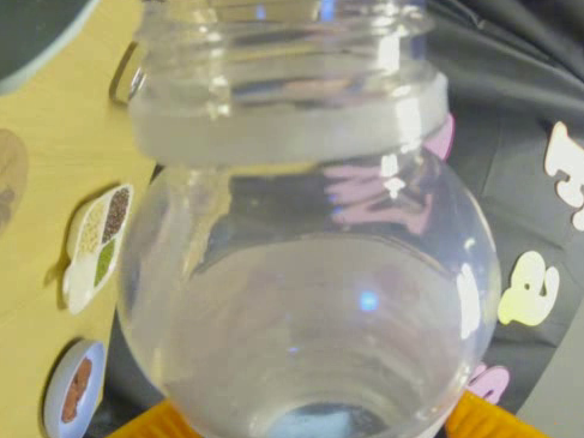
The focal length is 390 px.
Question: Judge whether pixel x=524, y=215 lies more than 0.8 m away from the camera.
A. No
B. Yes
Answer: B

